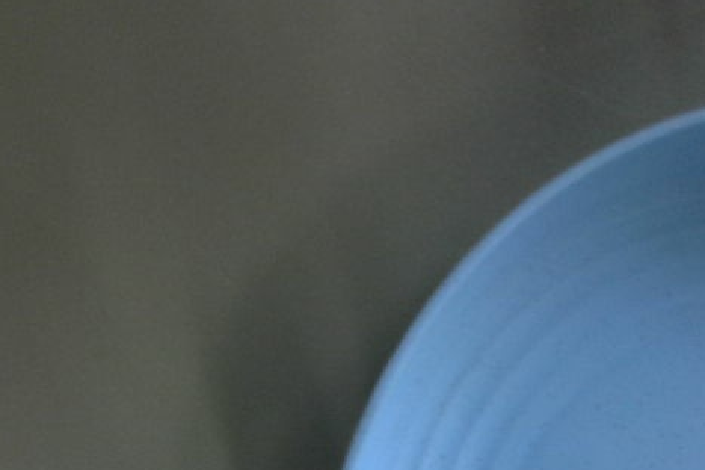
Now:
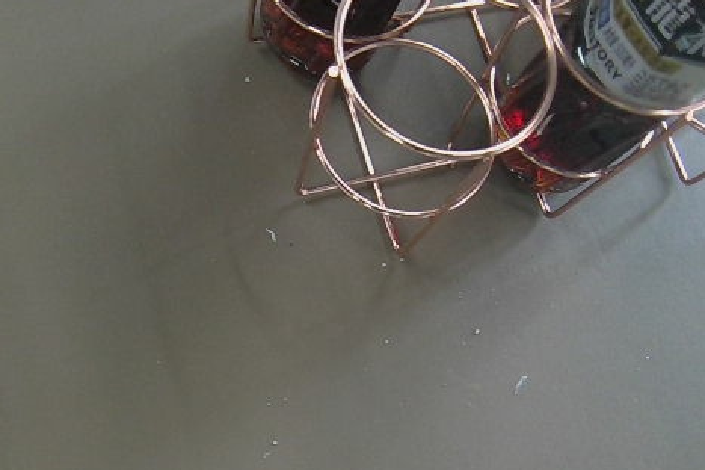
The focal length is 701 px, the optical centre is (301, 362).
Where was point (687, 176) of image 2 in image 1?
out of view
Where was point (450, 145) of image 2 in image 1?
out of view
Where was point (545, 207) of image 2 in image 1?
out of view
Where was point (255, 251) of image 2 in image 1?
out of view
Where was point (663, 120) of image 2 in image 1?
out of view
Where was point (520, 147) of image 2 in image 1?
out of view
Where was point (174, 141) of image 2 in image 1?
out of view
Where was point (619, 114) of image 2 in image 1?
out of view
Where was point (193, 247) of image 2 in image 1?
out of view
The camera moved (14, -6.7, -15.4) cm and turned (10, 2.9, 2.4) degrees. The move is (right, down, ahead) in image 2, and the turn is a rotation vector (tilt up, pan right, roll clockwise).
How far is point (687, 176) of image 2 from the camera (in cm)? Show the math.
In image 1: out of view, so can't triangulate
Depth ≈ 40.2 cm
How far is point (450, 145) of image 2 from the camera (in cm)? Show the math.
In image 1: out of view, so can't triangulate
Depth ≈ 37.9 cm
